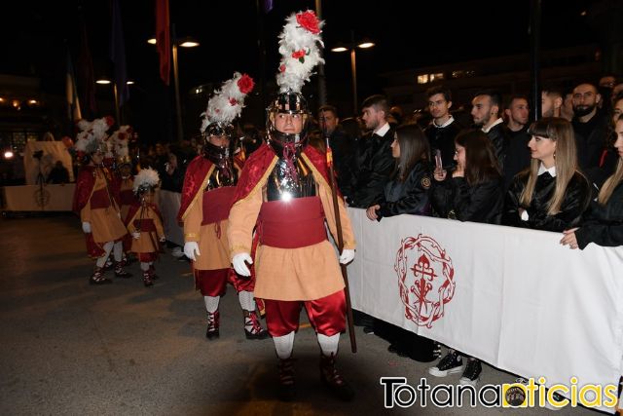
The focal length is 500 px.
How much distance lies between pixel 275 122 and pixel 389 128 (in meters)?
1.81

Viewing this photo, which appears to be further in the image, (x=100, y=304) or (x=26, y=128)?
(x=26, y=128)

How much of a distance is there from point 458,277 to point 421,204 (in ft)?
2.49

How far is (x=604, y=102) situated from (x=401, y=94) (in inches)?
1578

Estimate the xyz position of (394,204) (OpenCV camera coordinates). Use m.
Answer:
(0.71, -0.03, 4.24)

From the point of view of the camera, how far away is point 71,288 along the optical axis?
7.32 meters

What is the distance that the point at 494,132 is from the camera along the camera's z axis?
16.4 ft

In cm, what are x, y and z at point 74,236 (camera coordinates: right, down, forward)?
(-563, 67, 1185)

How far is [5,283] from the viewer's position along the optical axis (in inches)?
306

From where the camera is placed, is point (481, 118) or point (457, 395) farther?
point (481, 118)

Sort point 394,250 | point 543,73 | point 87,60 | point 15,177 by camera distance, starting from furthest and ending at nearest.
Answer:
point 543,73, point 15,177, point 87,60, point 394,250

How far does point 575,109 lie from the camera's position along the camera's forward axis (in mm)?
5062

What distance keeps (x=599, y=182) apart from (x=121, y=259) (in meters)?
6.72

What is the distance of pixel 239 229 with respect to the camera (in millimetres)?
3701

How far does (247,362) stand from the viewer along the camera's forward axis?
14.7ft

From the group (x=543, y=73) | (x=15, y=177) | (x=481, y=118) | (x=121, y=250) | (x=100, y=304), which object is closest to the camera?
(x=481, y=118)

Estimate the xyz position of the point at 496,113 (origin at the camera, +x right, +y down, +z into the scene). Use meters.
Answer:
(1.90, -0.97, 5.11)

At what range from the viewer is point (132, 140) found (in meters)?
9.94

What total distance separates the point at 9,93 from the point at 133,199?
27552 mm

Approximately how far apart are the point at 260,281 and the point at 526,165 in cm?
274

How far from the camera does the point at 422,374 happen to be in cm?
406

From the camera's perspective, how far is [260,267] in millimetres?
3764

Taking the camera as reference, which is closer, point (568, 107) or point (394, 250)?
point (394, 250)
